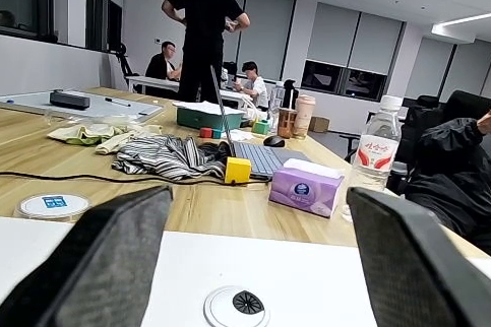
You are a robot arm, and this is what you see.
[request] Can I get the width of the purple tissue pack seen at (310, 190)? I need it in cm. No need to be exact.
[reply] 12cm.
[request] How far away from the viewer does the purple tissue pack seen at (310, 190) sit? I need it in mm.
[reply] 558mm.
